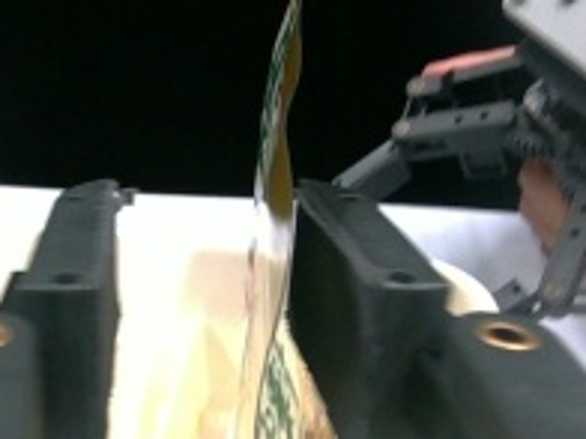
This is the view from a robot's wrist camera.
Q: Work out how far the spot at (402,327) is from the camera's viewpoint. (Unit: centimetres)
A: approx. 8 cm
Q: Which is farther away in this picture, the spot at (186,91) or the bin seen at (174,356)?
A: the spot at (186,91)
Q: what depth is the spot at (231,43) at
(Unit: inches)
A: approx. 36 in
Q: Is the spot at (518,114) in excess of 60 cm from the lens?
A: nope
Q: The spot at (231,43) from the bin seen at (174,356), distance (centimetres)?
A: approx. 73 cm
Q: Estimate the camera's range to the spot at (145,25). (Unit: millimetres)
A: approx. 915 mm
